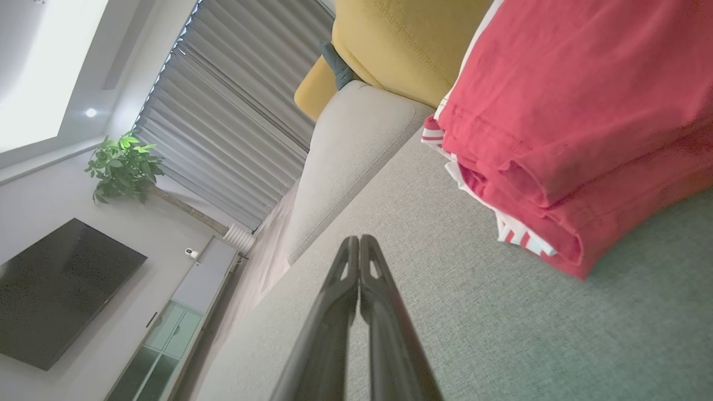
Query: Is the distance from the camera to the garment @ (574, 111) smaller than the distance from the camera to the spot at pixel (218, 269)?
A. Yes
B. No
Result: A
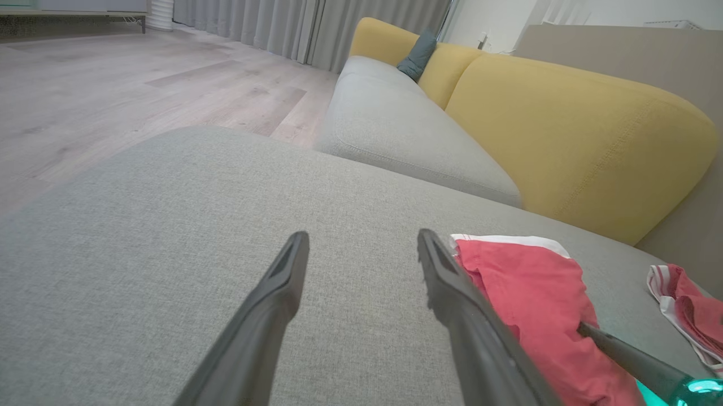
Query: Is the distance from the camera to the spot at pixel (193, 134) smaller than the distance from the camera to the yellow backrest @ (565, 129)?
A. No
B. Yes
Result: B
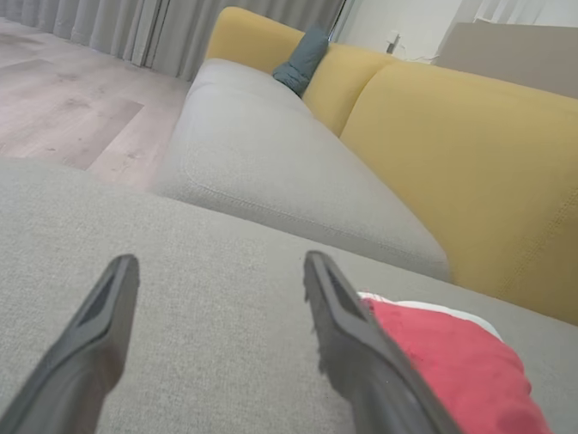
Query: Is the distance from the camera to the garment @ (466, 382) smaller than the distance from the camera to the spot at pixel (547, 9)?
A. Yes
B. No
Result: A
